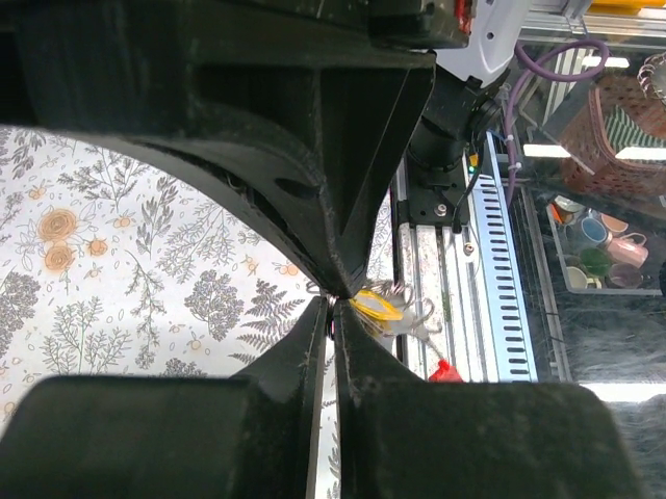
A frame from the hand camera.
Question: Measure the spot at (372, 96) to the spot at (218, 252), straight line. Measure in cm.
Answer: 36.3

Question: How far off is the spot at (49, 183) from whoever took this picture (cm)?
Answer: 45.7

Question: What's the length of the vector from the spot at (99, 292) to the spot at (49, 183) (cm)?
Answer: 15.6

